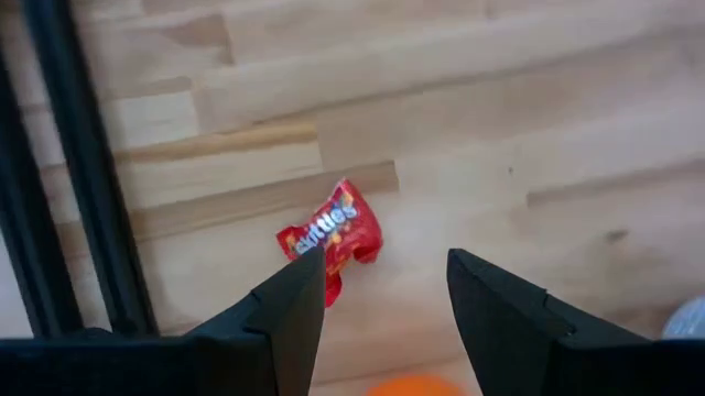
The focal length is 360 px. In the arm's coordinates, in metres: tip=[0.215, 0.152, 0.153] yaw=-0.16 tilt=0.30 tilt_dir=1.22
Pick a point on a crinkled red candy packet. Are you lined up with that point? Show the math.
Crinkled red candy packet: pixel (342, 229)
Spot straight below the gripper: (359, 217)
Offset right in the picture ≈ -0.012 m
Offset up in the picture ≈ -0.007 m
Picture right, in the arm's axes = (cos(yaw), sin(yaw)) = (cos(-0.16), sin(-0.16)) = (0.987, -0.159)
Picture up, in the arm's axes = (-sin(yaw), cos(yaw)) = (0.159, 0.987)
Move = offset right * picture right + offset up * picture up = -0.012 * (0.987, -0.159) + (-0.007) * (0.159, 0.987) = (-0.013, -0.005) m
New position = tip + move = (0.215, 0.152) + (-0.013, -0.005) = (0.202, 0.147) m
Length of the move = sqrt((-0.013)^2 + (-0.005)^2) = 0.014 m
Lined up (within 0.02 m)? 0.014 < 0.02, so yes
